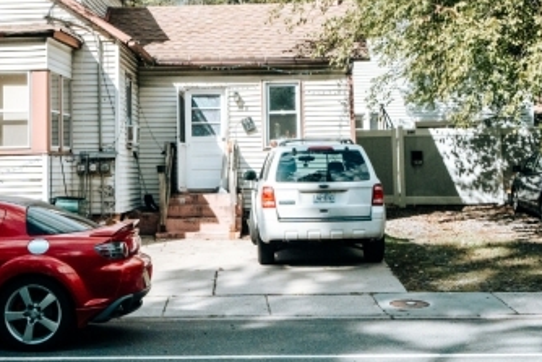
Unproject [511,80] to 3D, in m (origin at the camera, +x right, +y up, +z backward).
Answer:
(4.10, 1.74, -15.02)

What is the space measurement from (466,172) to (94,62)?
437 inches

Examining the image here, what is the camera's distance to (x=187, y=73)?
2016cm

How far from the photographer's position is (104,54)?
18.0 metres

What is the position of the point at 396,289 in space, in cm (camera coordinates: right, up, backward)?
(164, -142, -1172)

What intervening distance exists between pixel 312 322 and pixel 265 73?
11197 mm

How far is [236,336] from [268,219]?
4019 mm

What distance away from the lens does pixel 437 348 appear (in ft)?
27.8

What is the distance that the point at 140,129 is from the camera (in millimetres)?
20174

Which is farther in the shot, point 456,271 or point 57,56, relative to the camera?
point 57,56

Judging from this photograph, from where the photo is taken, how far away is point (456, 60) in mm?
14667

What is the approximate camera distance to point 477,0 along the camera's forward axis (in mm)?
15053

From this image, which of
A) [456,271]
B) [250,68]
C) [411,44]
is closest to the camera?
[456,271]

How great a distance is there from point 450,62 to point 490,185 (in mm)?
9409

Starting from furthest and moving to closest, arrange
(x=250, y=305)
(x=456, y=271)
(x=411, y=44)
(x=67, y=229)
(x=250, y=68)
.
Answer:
(x=250, y=68) > (x=411, y=44) > (x=456, y=271) > (x=250, y=305) > (x=67, y=229)

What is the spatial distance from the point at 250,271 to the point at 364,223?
186cm

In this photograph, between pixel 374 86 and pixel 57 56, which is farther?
pixel 374 86

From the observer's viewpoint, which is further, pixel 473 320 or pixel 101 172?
pixel 101 172

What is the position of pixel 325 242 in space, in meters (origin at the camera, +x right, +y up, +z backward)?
(0.79, -0.90, -13.05)

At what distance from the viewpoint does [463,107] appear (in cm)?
1686

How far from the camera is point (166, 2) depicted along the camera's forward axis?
4531 centimetres

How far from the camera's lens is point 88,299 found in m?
8.27

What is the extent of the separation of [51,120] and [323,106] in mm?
6953
